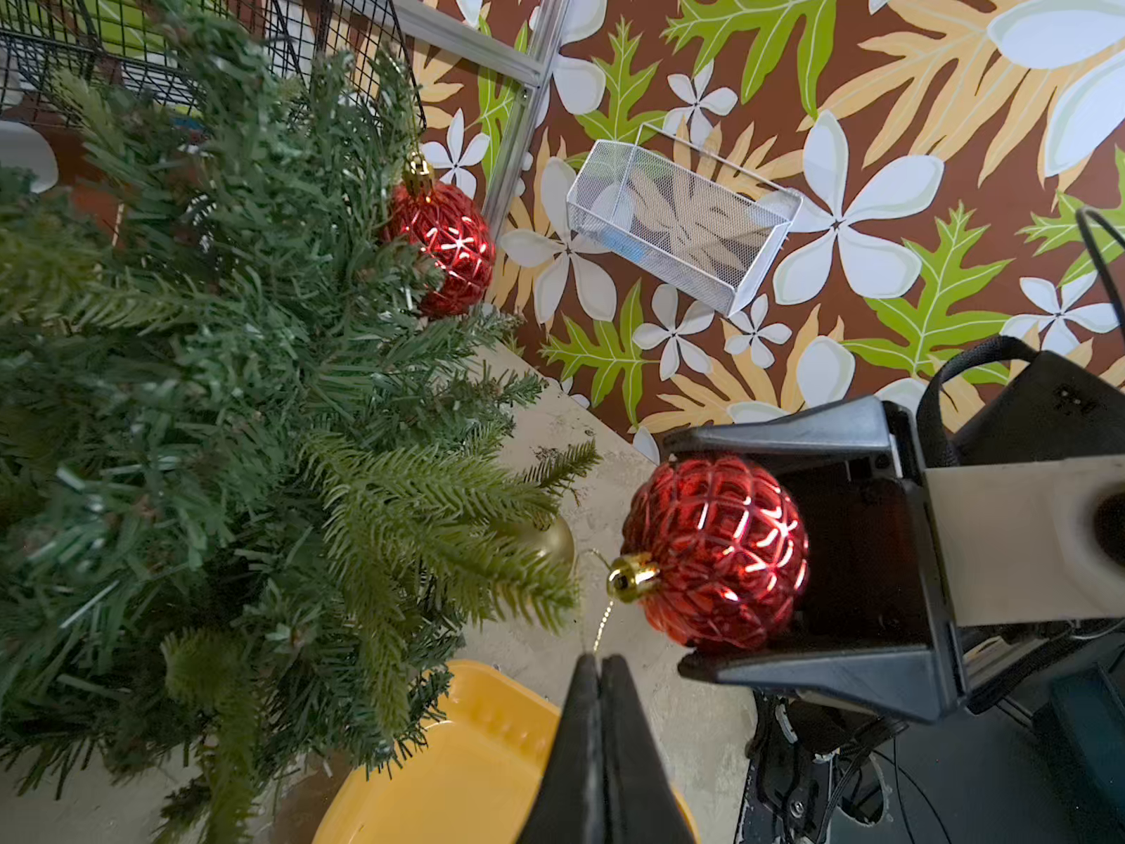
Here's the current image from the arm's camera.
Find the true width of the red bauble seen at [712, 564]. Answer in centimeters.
approximately 5.0 centimeters
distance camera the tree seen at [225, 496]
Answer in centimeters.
approximately 14.2 centimeters
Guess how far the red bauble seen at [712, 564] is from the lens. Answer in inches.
approximately 4.7 inches
